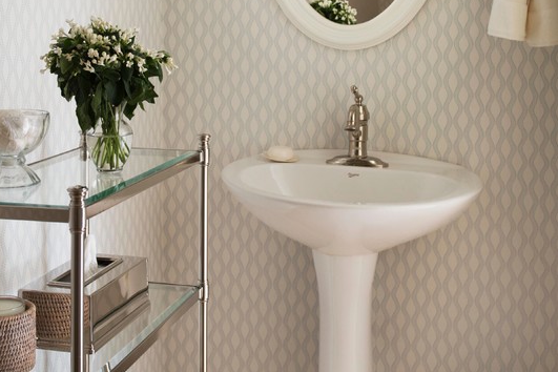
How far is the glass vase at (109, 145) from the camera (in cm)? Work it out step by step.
Endpoints: (110, 110), (110, 173)
True size ~ 11.9 cm
Size in the image = 173 - 110 = 63 px
Focal length ~ 930 px
Depth = focal length * true size / size in the image = 930 * 11.9 / 63 = 175.7 cm
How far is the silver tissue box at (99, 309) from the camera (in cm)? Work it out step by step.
Endpoints: (18, 291), (147, 290)
True size ~ 23.0 cm
Size in the image = sqrt((147 - 18)**2 + (291 - 290)**2) = 129 px
Depth = focal length * true size / size in the image = 930 * 23.0 / 129 = 165.8 cm
